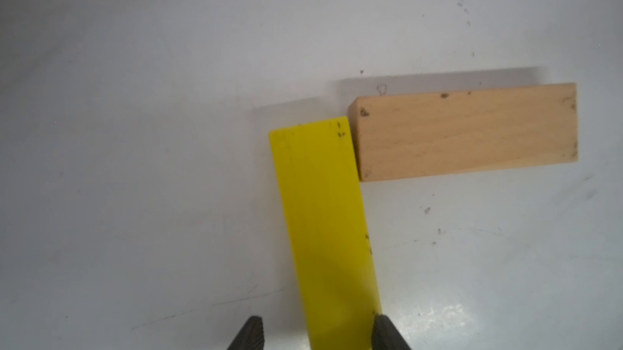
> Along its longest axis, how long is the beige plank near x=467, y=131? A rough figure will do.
88 millimeters.
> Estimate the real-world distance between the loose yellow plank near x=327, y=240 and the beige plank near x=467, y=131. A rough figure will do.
64 millimeters.
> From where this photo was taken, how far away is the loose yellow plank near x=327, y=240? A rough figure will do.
93 millimeters.
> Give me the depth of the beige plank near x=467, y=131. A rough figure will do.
96 millimeters.
